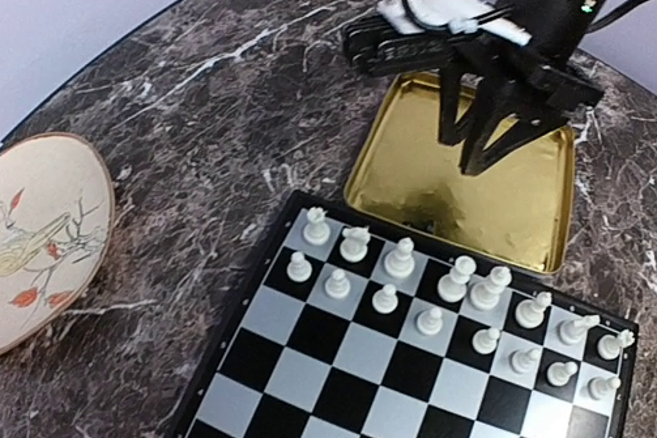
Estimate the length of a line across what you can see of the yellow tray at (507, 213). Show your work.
Physical span ≈ 18.0 cm
Edge pixels: (370, 133), (571, 204)
Span in pixels = sqrt((571 - 370)^2 + (204 - 133)^2) = 213 px
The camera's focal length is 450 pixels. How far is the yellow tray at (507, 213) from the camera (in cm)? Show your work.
Distance = focal length * physical span / span in pixels = 450 * 18.0 / 213 = 38.0 cm
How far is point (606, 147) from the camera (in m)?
0.404
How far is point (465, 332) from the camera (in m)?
0.285
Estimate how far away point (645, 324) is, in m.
0.321
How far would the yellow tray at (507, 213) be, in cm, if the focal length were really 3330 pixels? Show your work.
Distance = focal length * physical span / span in pixels = 3330 * 18.0 / 213 = 281.4 cm
